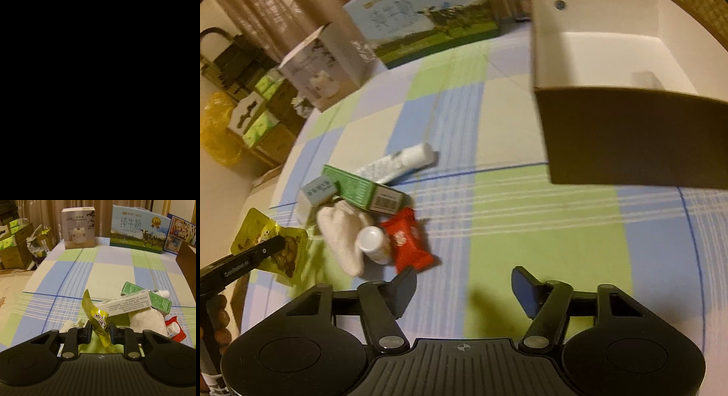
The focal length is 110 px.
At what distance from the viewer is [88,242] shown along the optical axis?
0.454m

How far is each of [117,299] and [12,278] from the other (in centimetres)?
98.7

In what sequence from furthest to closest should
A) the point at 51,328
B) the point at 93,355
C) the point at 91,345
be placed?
the point at 51,328 > the point at 91,345 > the point at 93,355

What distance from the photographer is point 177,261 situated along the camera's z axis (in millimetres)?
434

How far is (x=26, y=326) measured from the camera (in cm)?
22.6

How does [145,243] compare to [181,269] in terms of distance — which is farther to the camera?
[145,243]

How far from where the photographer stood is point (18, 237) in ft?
2.241

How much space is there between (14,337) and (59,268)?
26.6cm

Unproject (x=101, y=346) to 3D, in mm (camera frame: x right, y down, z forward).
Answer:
(7, 95, 205)

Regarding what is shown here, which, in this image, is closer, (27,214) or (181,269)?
(181,269)

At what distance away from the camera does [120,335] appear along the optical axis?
9.6 centimetres

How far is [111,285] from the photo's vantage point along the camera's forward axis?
32.2 centimetres

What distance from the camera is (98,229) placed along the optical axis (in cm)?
122.8

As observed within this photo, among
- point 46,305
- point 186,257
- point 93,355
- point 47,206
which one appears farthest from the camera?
point 47,206

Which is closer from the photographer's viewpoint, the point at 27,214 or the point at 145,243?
the point at 145,243

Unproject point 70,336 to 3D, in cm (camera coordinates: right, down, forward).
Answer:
(-2.2, 3.0, 8.5)

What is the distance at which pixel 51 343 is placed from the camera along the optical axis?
0.235 feet

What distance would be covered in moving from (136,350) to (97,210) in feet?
4.833

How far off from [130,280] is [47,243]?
2.800ft

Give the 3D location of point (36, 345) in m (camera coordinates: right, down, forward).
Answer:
(-0.042, 0.033, 0.064)

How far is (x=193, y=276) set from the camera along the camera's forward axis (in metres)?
0.304

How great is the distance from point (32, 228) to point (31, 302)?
1.113 m

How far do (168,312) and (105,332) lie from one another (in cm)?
15.5
